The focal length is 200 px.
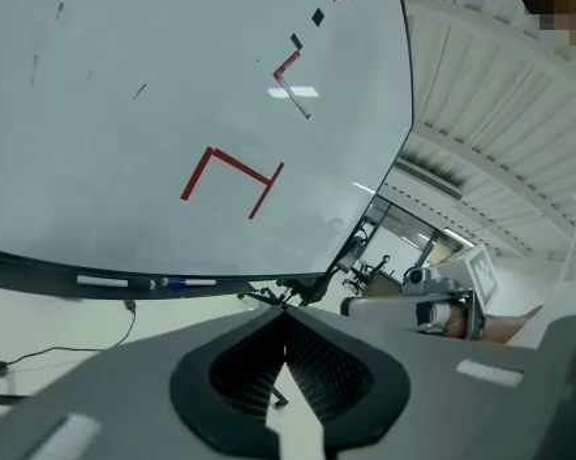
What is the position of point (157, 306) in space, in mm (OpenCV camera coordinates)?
(-822, 502, 1077)

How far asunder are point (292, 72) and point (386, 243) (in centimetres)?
516.8

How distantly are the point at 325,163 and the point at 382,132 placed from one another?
348mm

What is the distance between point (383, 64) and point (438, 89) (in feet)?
7.271

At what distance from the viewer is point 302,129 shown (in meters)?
0.339

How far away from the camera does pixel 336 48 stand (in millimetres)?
277

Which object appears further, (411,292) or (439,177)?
(439,177)

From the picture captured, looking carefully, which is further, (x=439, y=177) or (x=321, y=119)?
(x=439, y=177)

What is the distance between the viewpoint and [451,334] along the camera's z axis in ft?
0.516

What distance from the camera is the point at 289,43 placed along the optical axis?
0.217 metres

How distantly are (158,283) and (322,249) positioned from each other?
591 mm

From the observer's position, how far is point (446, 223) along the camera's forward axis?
4.293 m

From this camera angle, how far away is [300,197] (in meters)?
0.456

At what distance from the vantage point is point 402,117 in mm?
687

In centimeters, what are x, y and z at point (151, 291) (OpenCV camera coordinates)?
(-20.3, 9.6, 25.6)

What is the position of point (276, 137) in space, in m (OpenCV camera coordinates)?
(-0.018, -0.155, 0.307)

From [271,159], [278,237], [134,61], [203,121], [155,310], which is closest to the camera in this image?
[134,61]

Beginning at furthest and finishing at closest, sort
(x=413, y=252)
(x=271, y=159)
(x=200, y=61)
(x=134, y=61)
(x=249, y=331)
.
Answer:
(x=413, y=252)
(x=271, y=159)
(x=200, y=61)
(x=134, y=61)
(x=249, y=331)

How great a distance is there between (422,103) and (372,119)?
8.074 feet

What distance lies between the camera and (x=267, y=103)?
25.7 centimetres

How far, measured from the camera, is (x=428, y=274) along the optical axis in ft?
0.686

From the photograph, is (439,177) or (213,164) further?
(439,177)

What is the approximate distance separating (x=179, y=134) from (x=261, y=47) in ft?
0.525
